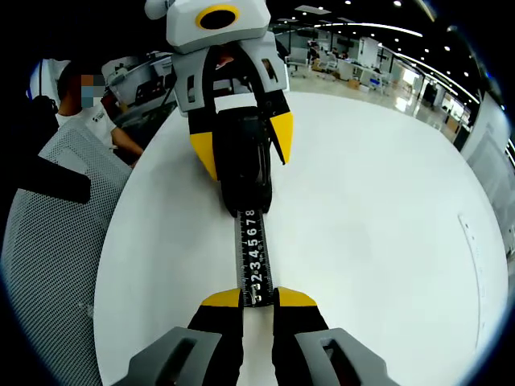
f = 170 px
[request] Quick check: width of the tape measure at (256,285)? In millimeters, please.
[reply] About 25mm, judging by the image.
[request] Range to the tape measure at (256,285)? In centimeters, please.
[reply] That's 11.8cm.
